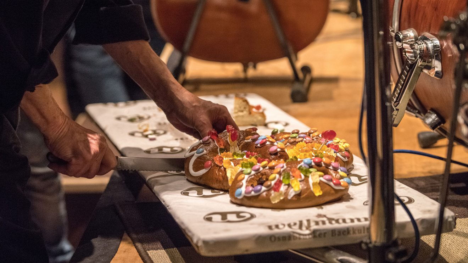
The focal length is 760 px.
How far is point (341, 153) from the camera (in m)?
1.295
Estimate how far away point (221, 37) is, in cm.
219.8
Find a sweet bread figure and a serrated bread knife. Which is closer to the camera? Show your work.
Sweet bread figure: at (272, 167), depth: about 119.2 cm
Serrated bread knife: at (138, 163), depth: about 134.1 cm
Comparison: 119.2 < 134.1
Closer: sweet bread figure
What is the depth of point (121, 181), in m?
1.502
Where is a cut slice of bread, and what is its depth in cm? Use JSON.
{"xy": [247, 113], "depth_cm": 170.4}
